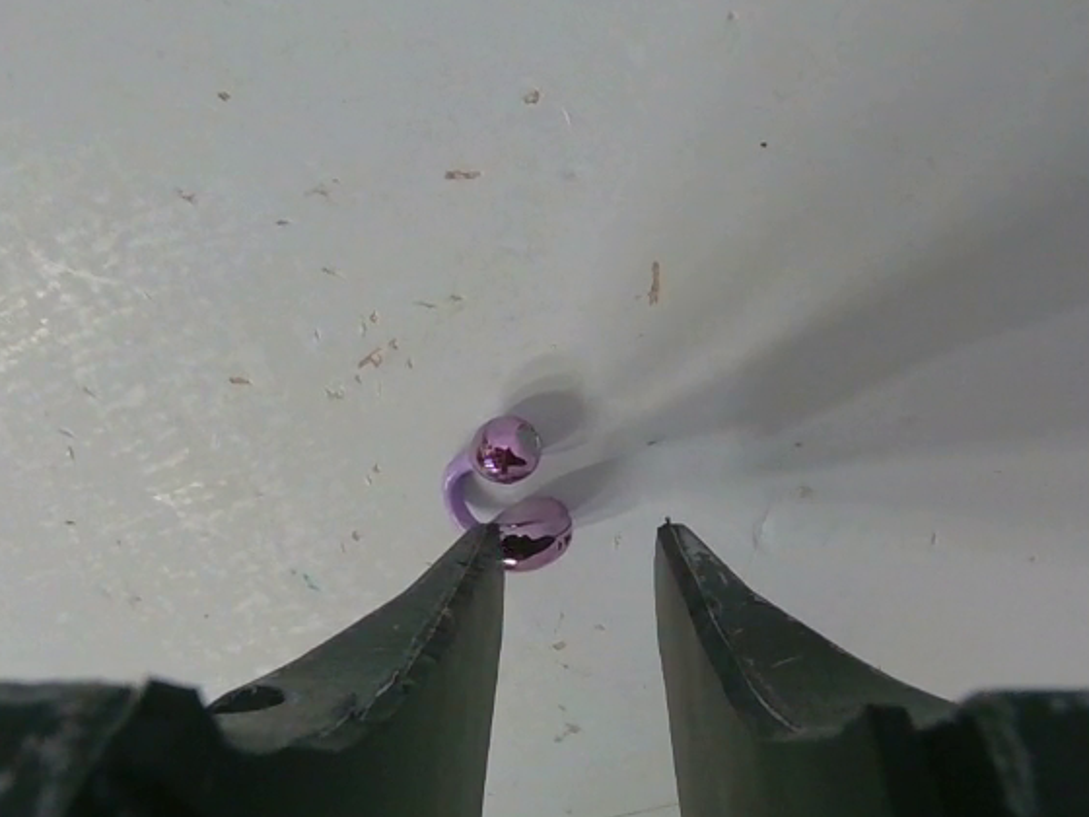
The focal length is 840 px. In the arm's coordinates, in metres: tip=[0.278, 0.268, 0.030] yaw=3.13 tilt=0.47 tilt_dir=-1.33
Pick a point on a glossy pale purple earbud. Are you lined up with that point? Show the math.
Glossy pale purple earbud: at (502, 458)
Where the gripper would land: (589, 491)
Gap right in the picture ≈ -0.016 m
Gap up in the picture ≈ 0.009 m
Picture right, in the arm's axes = (cos(yaw), sin(yaw)) = (cos(3.13), sin(3.13)) = (-1.000, 0.012)
Picture up, in the arm's axes = (-sin(yaw), cos(yaw)) = (-0.012, -1.000)
Move = gap right · picture right + gap up · picture up = -0.016 · (-1.000, 0.012) + 0.009 · (-0.012, -1.000) = (0.016, -0.009) m
New position = tip + move = (0.278, 0.268) + (0.016, -0.009) = (0.294, 0.259) m
Distance to move = √(0.016² + (-0.009)²) = 0.018 m
Lined up (within 0.02 m)? 0.018 < 0.02, so yes
